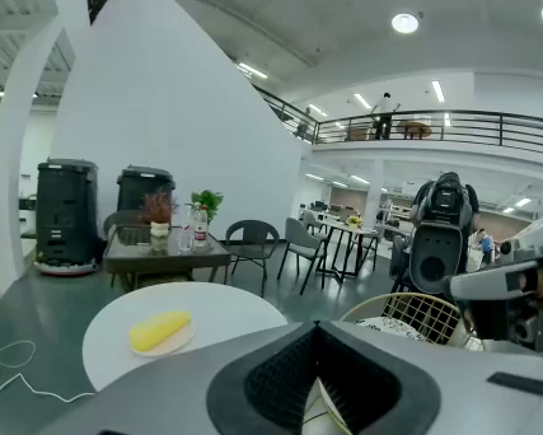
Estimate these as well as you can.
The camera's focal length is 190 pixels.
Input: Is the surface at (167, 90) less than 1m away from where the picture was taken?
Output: no
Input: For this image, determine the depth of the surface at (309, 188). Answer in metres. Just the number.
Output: 6.66
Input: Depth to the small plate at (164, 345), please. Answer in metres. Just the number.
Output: 0.35
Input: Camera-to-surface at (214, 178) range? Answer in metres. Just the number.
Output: 2.87
